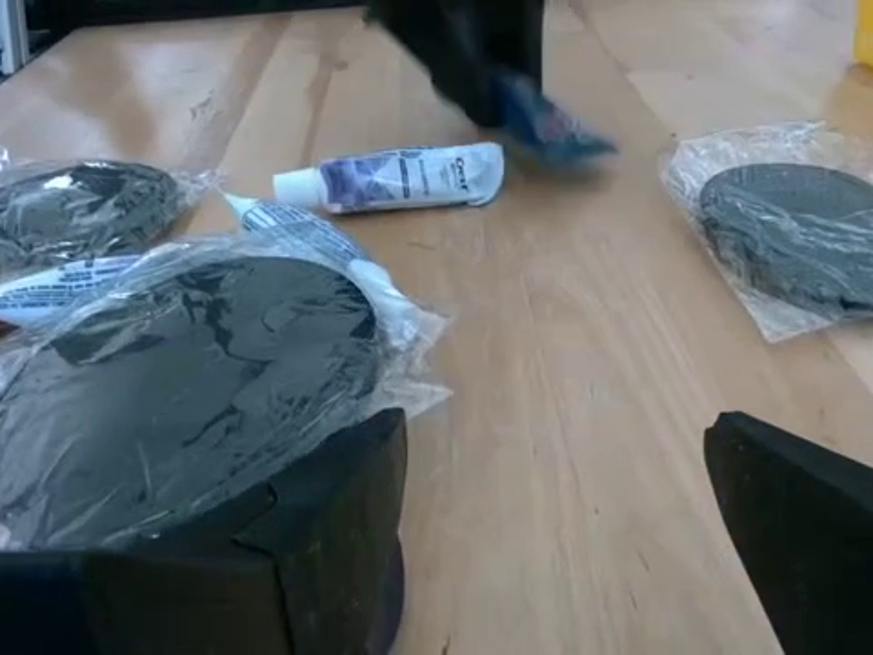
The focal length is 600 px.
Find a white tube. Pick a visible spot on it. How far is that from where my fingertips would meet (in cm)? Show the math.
Where the fingertips would meet: pixel (555, 433), depth ≈ 10.9 cm
White tube: pixel (408, 179), depth ≈ 25.2 cm
Forward = object depth - fingertip depth = 25.2 - 10.9 = 14.3 cm
Right of the fingertips ≈ -4.8 cm
Down from the fingertips ≈ -8.3 cm
Total distance = sqrt(forward^2 + right^2 + down^2) = sqrt(14.3^2 + (-4.8)^2 + (-8.3)^2) = 17.2 cm
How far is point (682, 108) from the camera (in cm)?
32.8
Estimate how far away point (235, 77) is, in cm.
39.2
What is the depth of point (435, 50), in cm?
26.5
